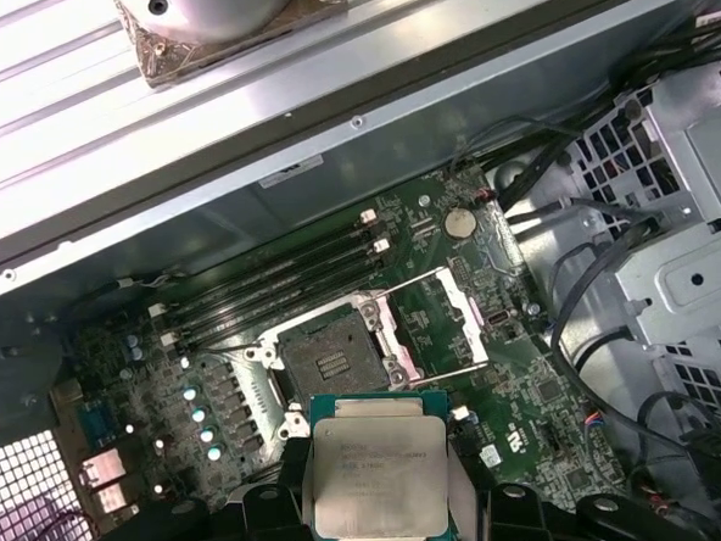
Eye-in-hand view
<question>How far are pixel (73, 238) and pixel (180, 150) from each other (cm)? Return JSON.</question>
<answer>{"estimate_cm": 19.2}</answer>
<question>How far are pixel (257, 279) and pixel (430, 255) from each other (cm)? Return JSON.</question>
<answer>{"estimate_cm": 11.5}</answer>
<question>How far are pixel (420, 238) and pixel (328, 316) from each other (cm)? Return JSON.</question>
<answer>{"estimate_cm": 8.0}</answer>
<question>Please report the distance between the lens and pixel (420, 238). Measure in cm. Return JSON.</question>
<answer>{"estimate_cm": 32.2}</answer>
